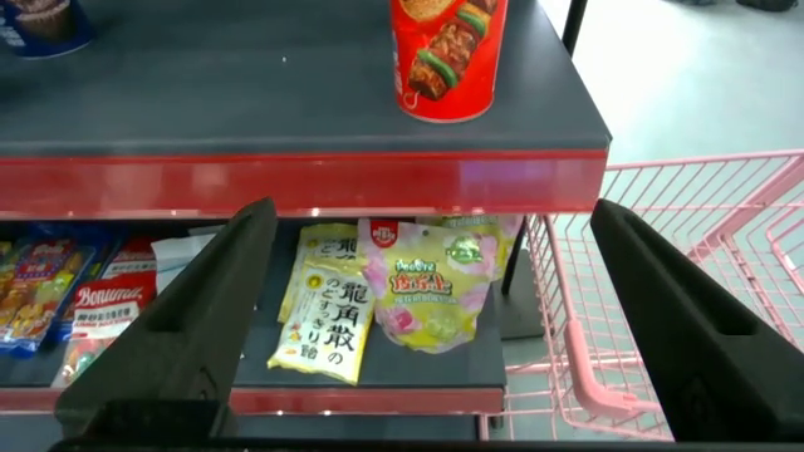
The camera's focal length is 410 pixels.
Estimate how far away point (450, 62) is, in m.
0.23
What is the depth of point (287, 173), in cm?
24.7
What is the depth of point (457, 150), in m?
0.25
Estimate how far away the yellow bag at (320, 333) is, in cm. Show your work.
Real span ≈ 16.1 cm
Edge pixels: (312, 371), (335, 270)
Span in the image = √((335 - 312)² + (371 - 270)²) = 104 px
Distance = focal length · real span / span in the image = 410 · 16.1 / 104 = 63.5 cm
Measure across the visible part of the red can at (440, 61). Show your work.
Real span ≈ 6.0 cm
Edge pixels: (395, 61), (496, 61)
Span in the image = 496 - 395 = 101 px
